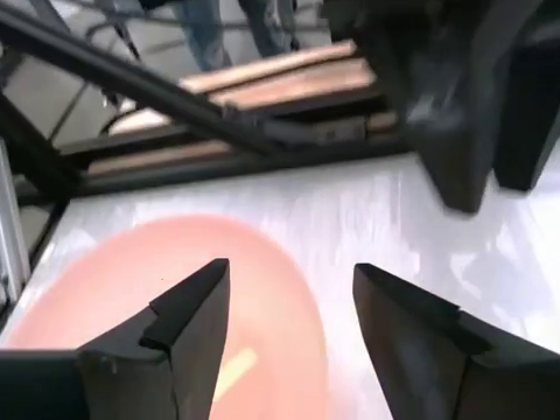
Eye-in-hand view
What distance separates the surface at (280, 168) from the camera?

Somewhere near 32.8 cm.

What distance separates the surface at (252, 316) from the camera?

Somewhere near 25.5 cm.

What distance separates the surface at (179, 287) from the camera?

Somewhere near 8.2 cm.

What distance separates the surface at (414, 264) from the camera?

Somewhere near 25.5 cm.

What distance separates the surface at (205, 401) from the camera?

Somewhere near 8.1 cm.

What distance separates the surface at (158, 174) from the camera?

Somewhere near 34.5 cm.

